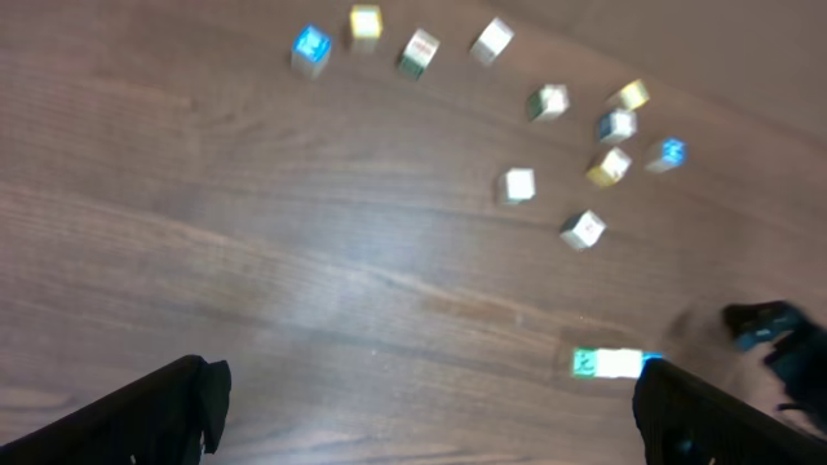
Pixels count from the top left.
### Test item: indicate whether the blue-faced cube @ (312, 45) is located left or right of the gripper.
left

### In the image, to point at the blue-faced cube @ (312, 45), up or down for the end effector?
up

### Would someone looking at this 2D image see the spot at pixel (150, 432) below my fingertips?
yes

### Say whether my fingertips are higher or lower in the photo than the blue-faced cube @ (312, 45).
lower

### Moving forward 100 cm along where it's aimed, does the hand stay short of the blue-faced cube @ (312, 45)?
no

